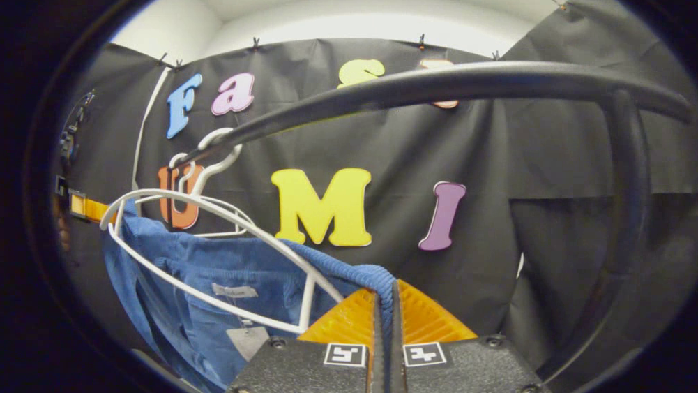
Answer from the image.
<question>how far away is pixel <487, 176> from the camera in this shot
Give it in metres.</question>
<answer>About 0.737 m.</answer>
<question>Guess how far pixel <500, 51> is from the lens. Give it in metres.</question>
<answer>About 0.767 m.</answer>
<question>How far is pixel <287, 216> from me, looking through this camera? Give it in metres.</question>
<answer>About 0.721 m.</answer>
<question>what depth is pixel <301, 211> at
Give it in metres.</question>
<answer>About 0.721 m.</answer>
